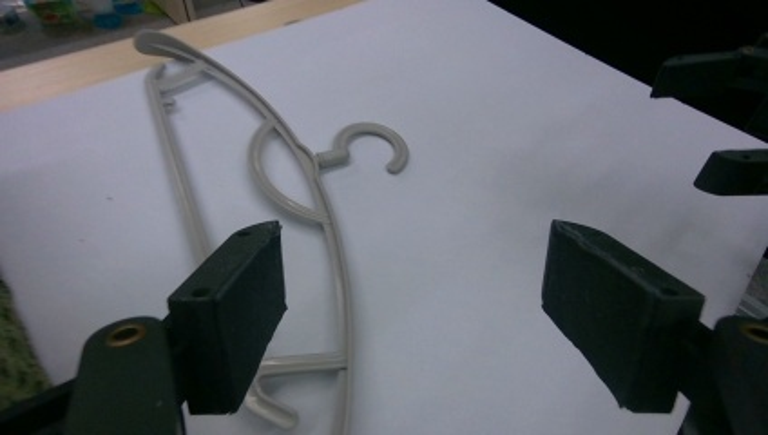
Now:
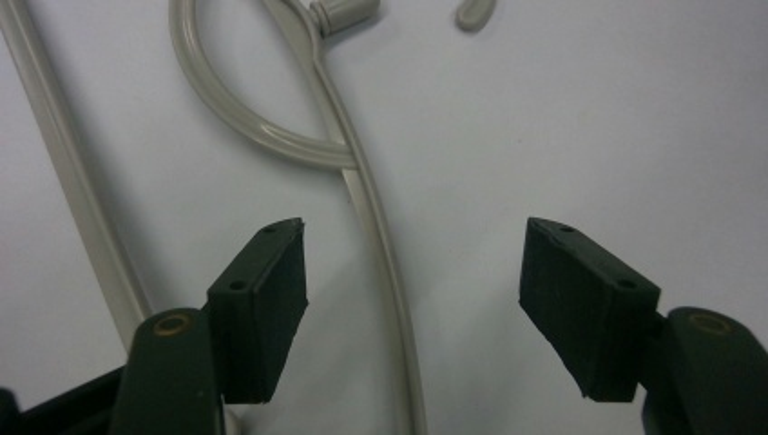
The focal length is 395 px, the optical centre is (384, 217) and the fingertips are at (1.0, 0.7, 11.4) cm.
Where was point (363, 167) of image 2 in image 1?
[334, 224]
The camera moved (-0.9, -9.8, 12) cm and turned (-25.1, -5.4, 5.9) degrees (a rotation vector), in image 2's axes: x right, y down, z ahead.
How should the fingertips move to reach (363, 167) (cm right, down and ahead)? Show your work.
Match in image 1: (334, 224)
Lens distortion: small
Without the rotation = (334, 224) rotated by (25.1, 5.4, -5.9) degrees = (361, 45)
Parallax in y = 45 - 167 = -122 px
Pixels from centre = 45 - 217 = -172 px
Depth = (focal length * move down - pixels from centre * move ahead) / parallax = (395 * (-9.8) - (-172) * 12) / (-122) = (-3871 - (-2064)) / (-122) = -1807 / (-122) = 14.8 cm
Right of the camera = (x - centre x) * depth / focal length = (363 - 384) * 14.8 / 395 = -0.8 cm
Down from the camera = (y - centre y) * depth / focal length = (167 - 217) * 14.8 / 395 = -1.9 cm
From the fingertips = (right, down, depth) - fingertips = (-0.8, -1.9, 14.8) - (1.0, 0.7, 11.4) = (-1.8, -2.6, 3.4) cm
If I closed now, would that point be between the fingertips? no
